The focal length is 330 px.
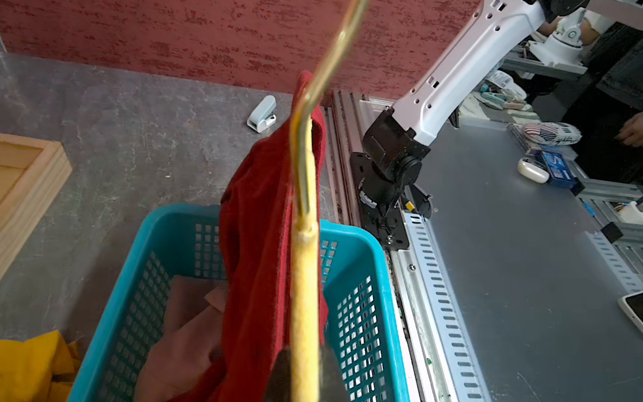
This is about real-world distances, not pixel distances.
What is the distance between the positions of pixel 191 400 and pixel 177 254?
0.155m

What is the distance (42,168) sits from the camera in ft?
1.329

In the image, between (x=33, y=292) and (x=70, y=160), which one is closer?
(x=33, y=292)

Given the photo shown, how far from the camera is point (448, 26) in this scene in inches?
27.39

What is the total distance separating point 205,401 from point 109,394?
8.0 cm

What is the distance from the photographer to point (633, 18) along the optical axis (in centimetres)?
59.5

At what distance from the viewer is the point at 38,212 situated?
40.8 cm

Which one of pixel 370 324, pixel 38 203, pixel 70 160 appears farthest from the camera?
pixel 70 160

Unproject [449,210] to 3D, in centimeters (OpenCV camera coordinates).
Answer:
(23.1, 1.4, 61.2)

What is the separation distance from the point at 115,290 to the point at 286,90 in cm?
59.0

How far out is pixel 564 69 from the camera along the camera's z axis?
1159 millimetres

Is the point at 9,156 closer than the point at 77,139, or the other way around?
the point at 9,156

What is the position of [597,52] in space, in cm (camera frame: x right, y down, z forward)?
(106.0, -54.2, 128.6)

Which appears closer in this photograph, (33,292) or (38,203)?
(33,292)

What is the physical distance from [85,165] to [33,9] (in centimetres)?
37.6

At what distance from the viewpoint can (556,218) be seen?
66.7 cm

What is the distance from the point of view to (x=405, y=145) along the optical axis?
1.445 ft

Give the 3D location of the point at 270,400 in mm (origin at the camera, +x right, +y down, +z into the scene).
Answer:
(-12, 42, 76)

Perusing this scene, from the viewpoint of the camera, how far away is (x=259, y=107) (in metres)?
0.612

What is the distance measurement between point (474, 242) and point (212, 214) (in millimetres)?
441

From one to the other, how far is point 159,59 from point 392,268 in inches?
24.77

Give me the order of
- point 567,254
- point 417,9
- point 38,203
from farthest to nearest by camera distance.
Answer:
point 417,9, point 567,254, point 38,203

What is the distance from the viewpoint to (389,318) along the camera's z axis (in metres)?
0.337
